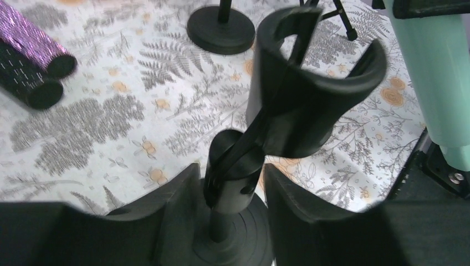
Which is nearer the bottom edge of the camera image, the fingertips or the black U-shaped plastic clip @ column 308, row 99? the fingertips
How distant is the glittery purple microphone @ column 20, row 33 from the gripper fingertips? 12.0 inches
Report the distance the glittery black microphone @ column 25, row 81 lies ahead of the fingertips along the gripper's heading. 4.4 inches
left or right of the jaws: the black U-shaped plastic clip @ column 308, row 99 right
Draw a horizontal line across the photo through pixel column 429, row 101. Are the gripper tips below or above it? below
